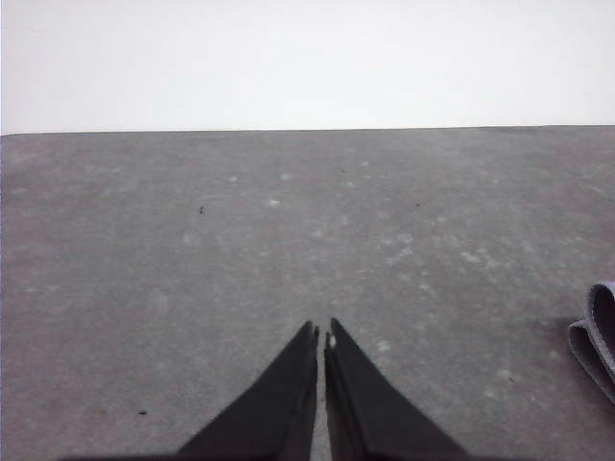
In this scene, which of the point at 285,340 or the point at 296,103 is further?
the point at 296,103

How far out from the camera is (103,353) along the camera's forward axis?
28.7 cm

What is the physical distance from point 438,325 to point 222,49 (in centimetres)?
52.4

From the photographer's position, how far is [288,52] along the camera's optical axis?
0.66m

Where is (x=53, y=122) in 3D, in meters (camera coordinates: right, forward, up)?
(-0.406, 0.669, 0.164)

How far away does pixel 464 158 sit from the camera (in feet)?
2.03

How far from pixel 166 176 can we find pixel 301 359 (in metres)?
0.49

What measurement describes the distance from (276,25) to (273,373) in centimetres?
63.9

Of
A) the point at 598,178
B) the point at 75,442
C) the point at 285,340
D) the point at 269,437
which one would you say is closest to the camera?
the point at 269,437

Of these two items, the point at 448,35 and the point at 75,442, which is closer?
the point at 75,442

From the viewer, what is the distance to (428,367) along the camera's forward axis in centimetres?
28.2

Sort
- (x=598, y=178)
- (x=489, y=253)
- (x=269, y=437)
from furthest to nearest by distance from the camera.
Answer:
(x=598, y=178)
(x=489, y=253)
(x=269, y=437)

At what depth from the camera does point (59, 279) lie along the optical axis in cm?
35.5

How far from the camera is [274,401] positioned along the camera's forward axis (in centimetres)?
8.4

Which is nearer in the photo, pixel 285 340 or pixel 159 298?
pixel 285 340

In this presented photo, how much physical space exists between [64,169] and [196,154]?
0.16 meters

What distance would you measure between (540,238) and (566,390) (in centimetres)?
19.4

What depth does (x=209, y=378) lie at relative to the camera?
10.66 inches

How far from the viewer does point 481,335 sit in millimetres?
309

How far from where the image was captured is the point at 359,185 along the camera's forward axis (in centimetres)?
53.0

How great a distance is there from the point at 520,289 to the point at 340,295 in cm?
14.6

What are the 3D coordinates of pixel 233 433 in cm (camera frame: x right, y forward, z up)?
(-1.5, 7.4, -3.4)

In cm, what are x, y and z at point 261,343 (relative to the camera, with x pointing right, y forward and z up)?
(-4.0, 29.8, -7.7)
